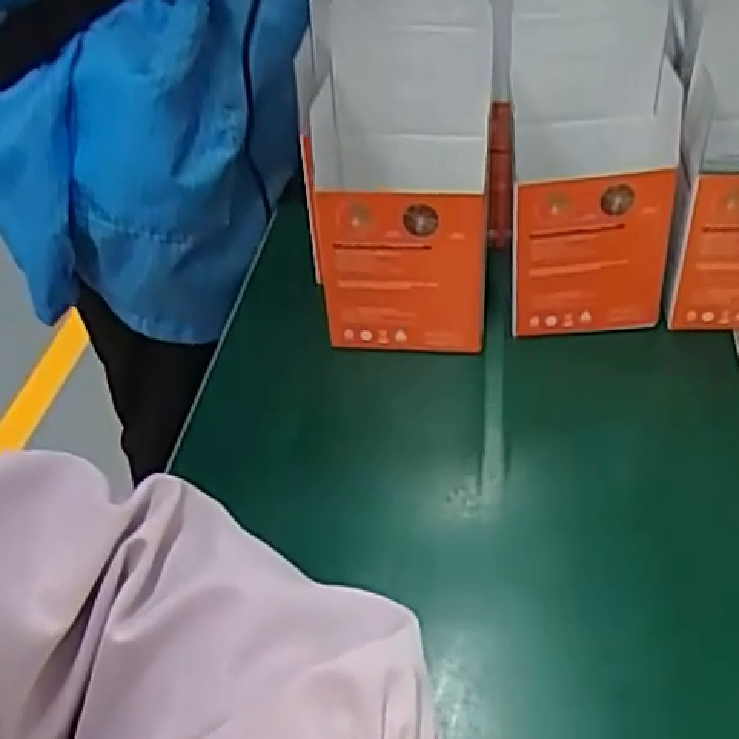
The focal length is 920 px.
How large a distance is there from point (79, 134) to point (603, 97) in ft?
1.016

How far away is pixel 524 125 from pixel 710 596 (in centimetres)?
35.7

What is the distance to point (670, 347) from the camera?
53.3 cm

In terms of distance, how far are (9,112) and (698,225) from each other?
0.410 meters

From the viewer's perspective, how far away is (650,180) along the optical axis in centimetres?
46.5

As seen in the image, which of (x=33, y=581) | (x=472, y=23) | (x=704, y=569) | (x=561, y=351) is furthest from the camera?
(x=704, y=569)

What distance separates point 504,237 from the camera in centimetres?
59.9

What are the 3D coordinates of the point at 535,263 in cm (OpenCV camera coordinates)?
(9.1, -5.8, 50.3)

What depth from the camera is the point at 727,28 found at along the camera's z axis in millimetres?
477

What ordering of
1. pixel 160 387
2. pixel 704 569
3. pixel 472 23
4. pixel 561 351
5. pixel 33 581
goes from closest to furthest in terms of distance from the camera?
pixel 33 581 < pixel 472 23 < pixel 561 351 < pixel 704 569 < pixel 160 387

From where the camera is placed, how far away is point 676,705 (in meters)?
0.683

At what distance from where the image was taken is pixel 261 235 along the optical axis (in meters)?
0.648

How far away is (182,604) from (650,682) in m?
0.502

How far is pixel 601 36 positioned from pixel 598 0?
0.024m

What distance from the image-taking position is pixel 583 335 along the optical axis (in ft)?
1.754

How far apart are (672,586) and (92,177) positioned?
1.562 ft

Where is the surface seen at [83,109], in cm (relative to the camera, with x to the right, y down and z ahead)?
(-16.7, -15.3, 57.2)

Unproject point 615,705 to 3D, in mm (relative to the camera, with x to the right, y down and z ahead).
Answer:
(195, 267, 707)

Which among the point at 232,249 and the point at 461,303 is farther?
the point at 232,249

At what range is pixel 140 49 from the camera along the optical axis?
0.547 m

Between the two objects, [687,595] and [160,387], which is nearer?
[687,595]

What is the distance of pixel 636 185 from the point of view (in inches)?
18.31

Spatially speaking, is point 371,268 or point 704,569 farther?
point 704,569
